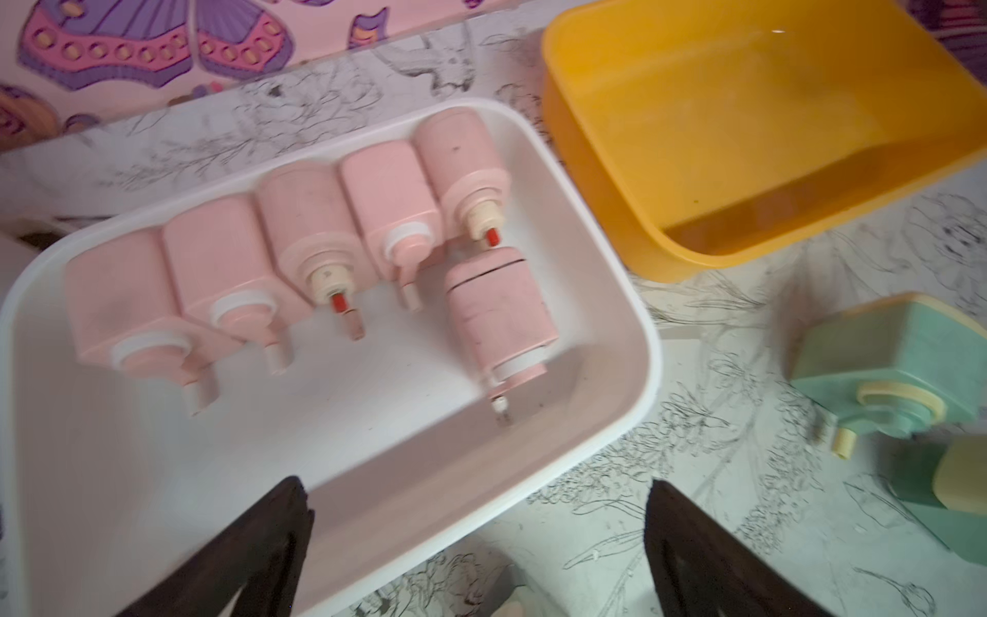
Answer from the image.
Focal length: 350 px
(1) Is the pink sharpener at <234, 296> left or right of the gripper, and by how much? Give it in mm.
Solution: 140 left
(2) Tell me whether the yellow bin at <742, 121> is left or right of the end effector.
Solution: right
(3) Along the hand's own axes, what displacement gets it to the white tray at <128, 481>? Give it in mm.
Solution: 238 left; 121 down; 96 forward
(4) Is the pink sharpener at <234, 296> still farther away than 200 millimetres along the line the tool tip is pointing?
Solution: no
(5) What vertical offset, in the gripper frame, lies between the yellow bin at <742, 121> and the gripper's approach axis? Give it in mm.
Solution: 83 up
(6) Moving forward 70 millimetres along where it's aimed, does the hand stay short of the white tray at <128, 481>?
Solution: yes
